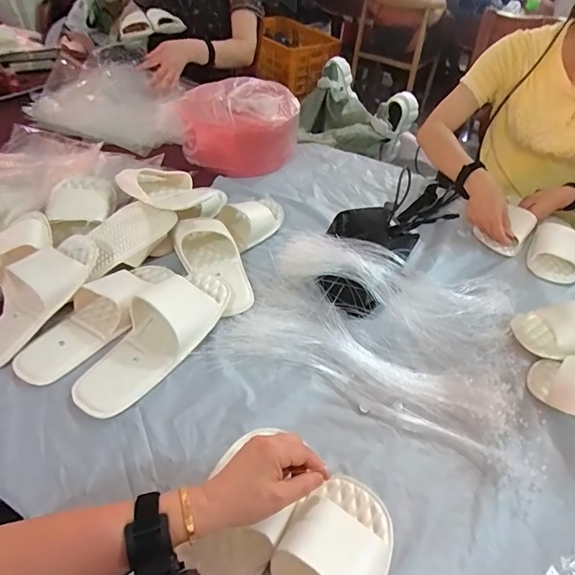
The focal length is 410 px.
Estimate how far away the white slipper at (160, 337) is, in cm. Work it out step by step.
Opposite edges: (211, 275), (79, 408)
True span parallel to the image plane ≈ 27.6 cm
Apparent span = sqrt((211 - 79)^2 + (408 - 275)^2) = 187 px
Distance from the camera = focal length * true span / apparent span = 410 * 27.6 / 187 = 60.5 cm
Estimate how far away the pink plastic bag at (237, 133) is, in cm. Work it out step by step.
Opposite edges: (176, 109), (300, 109)
True span parallel to the image plane ≈ 30.5 cm
Apparent span = 300 - 176 = 124 px
Distance from the camera = focal length * true span / apparent span = 410 * 30.5 / 124 = 100.8 cm
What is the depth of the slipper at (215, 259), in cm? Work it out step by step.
Opposite edges: (189, 218), (240, 313)
True span parallel to the image plane ≈ 18.5 cm
Apparent span = sqrt((240 - 189)^2 + (313 - 218)^2) = 108 px
Distance from the camera = focal length * true span / apparent span = 410 * 18.5 / 108 = 70.2 cm
